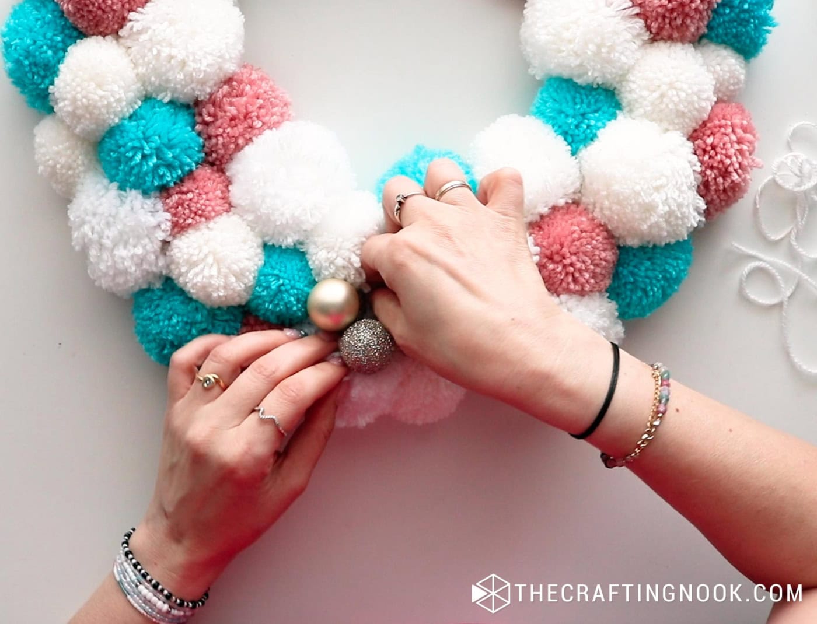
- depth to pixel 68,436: 64.8 cm
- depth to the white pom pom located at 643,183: 56.5 cm
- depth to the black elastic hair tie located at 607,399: 52.2 cm
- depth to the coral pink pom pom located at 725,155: 58.0 cm
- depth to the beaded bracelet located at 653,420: 52.7 cm
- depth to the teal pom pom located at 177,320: 57.8 cm
